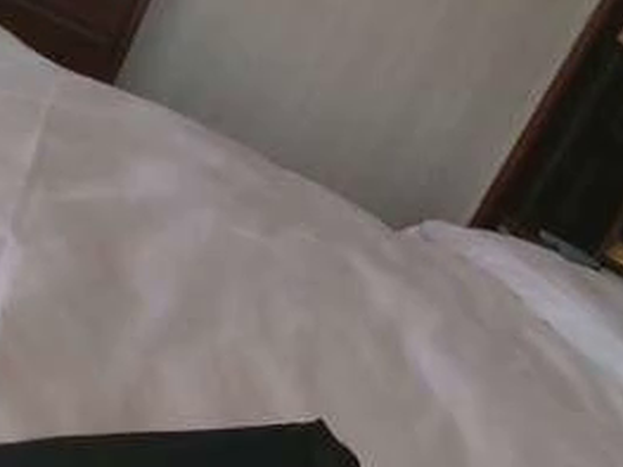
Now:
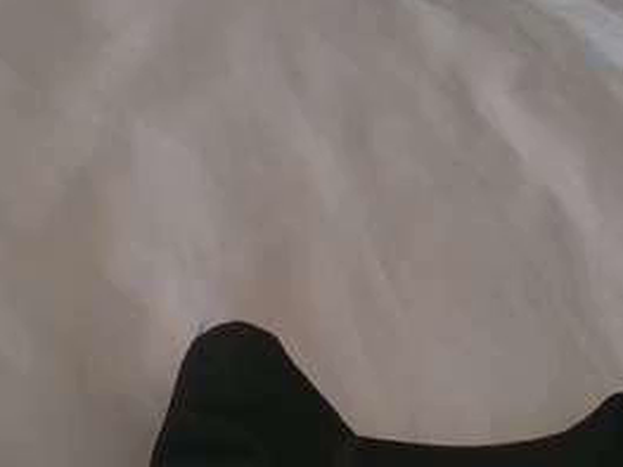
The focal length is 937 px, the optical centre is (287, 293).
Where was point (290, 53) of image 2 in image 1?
[264, 312]
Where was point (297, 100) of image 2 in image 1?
[267, 347]
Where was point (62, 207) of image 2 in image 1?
[120, 412]
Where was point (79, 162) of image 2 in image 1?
[128, 386]
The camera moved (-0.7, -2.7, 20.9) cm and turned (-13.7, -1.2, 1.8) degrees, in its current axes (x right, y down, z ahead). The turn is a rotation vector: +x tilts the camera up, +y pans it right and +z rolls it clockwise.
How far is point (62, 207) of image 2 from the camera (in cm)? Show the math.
Match in image 1: (120, 412)
Lens distortion: small
Without the rotation = (120, 412) rotated by (13.7, 1.2, -1.8) degrees = (141, 192)
Disparity in x = 141 − 62 = 79 px
Pixels from centre = 141 − 287 = -146 px
Depth = (focal length × move right − pixels from centre × move ahead) ÷ disparity = (937 × (-0.7) − (-146) × 20.9) ÷ 79 = (-655.9 − (-3051.4)) ÷ 79 = 2395.5 ÷ 79 = 30.3 cm
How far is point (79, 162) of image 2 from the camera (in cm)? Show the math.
Match in image 1: (128, 386)
Lens distortion: small
Without the rotation = (128, 386) rotated by (13.7, 1.2, -1.8) degrees = (147, 166)
Disparity in x = 147 − 79 = 68 px
Pixels from centre = 147 − 287 = -140 px
Depth = (focal length × move right − pixels from centre × move ahead) ÷ disparity = (937 × (-0.7) − (-140) × 20.9) ÷ 68 = (-655.9 − (-2926)) ÷ 68 = 2270.1 ÷ 68 = 33.4 cm
